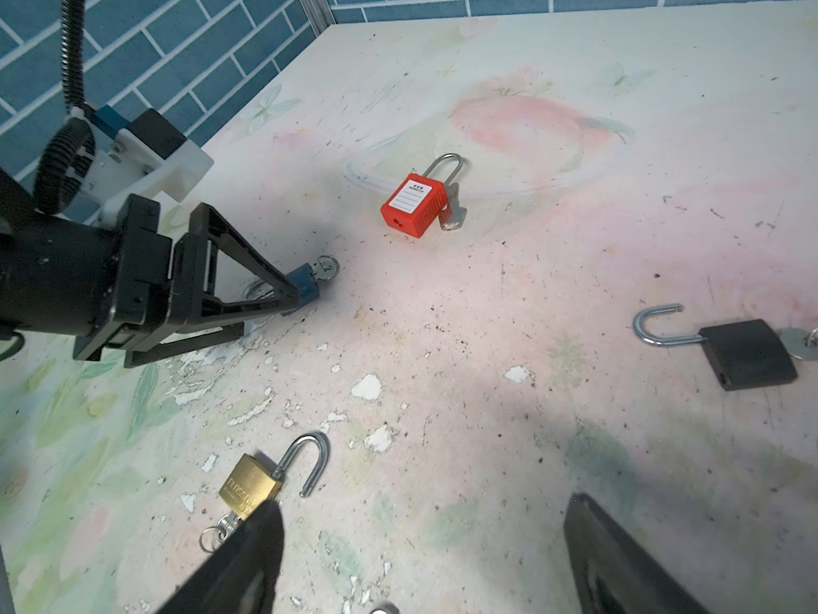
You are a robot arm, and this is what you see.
**Question:** To reach the black padlock at [749, 357], does the red padlock at [415, 204] need to go left or right, judging by the image?
**Answer:** Right.

**Question:** Okay, so there's the red padlock at [415, 204]. Is the black padlock at [749, 357] farther from the camera than that, or closer?
**Answer:** Closer.

**Question:** The black padlock at [749, 357] stays where it is. Does the red padlock at [415, 204] need to move up or down in the image to get there?
**Answer:** Down.

